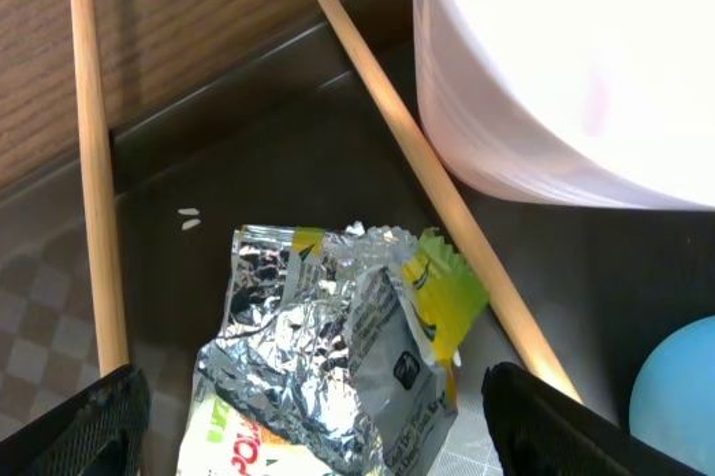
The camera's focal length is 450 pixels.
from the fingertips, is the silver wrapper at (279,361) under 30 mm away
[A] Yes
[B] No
A
